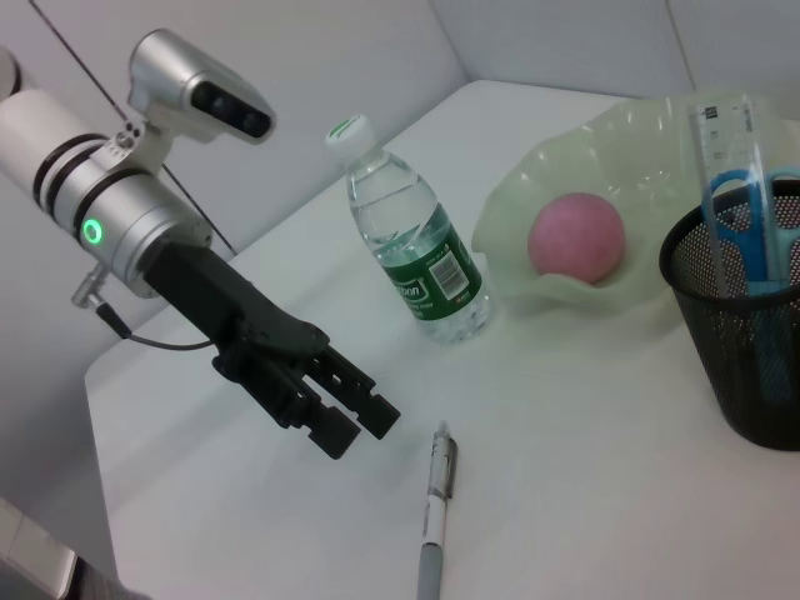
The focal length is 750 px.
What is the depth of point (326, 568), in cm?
45.7
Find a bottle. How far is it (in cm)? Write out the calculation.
Position in the image: (415, 245)
Endpoints: (342, 122), (470, 336)
Size in pixels = √((470 - 342)² + (336 - 122)²) = 249 px
Physical size ≈ 17.9 cm
Distance from the camera = focal length × physical size / size in pixels = 750 × 17.9 / 249 = 53.9 cm
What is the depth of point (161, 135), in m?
0.482
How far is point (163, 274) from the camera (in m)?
0.460
